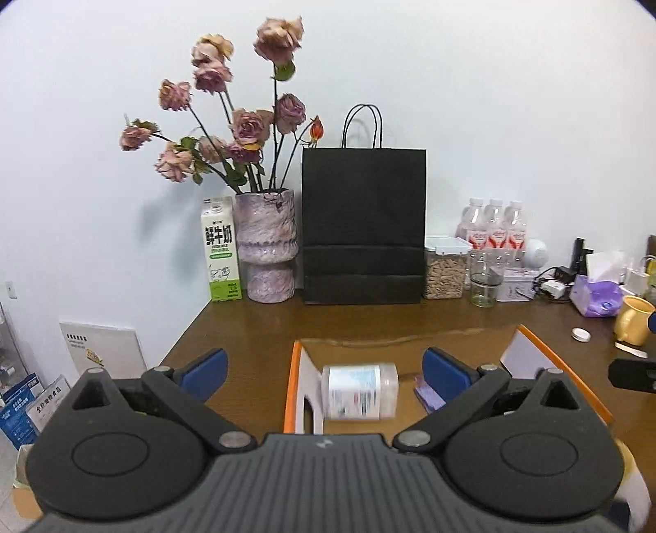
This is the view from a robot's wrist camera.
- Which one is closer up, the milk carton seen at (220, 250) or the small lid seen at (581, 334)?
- The small lid.
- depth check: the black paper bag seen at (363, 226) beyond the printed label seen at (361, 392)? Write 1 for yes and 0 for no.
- 1
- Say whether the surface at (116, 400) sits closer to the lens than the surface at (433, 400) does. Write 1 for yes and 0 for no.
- 1
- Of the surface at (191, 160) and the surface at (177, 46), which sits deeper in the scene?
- The surface at (177, 46).
